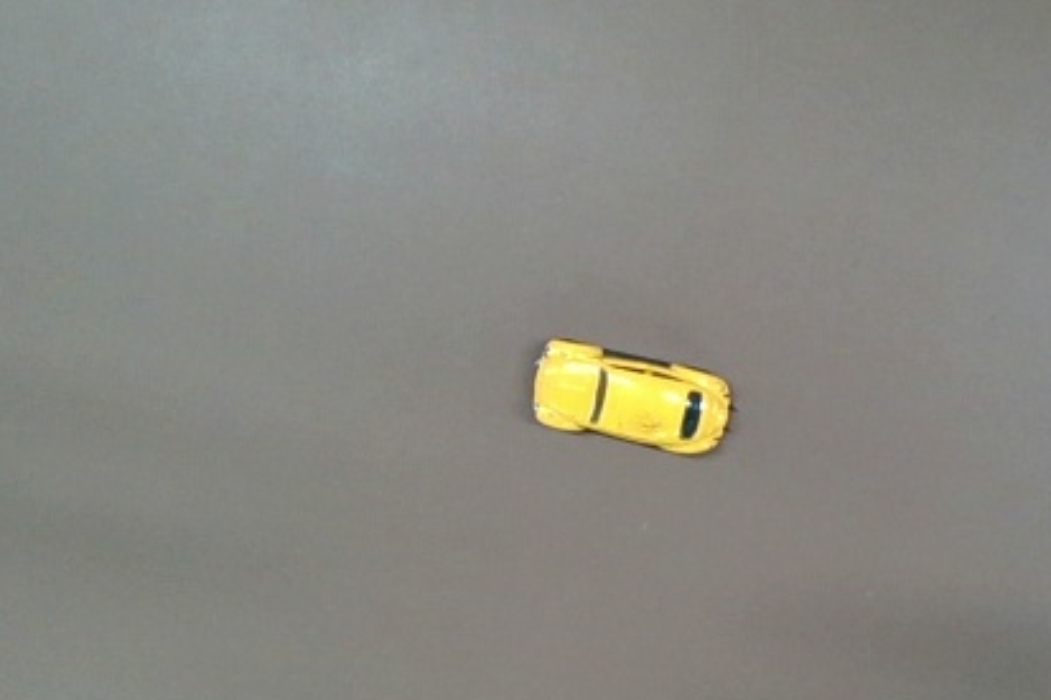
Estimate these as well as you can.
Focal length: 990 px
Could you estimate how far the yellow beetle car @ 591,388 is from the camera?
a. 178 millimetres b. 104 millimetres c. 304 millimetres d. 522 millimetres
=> d. 522 millimetres
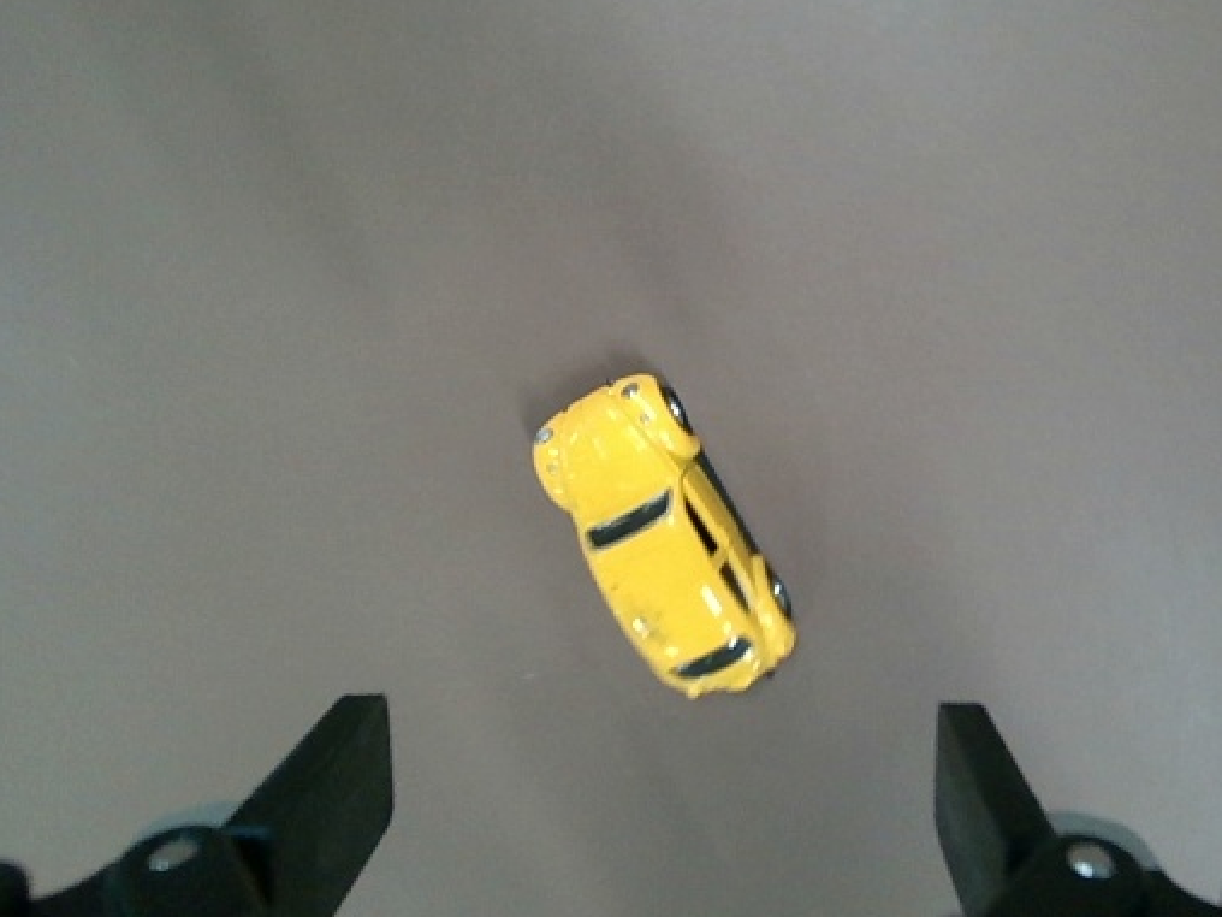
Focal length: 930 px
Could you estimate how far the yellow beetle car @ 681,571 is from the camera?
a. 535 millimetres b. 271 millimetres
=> b. 271 millimetres
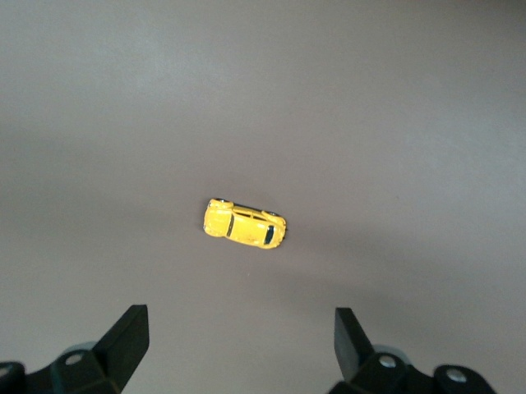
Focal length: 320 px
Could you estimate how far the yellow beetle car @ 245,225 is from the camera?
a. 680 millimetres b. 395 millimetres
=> b. 395 millimetres
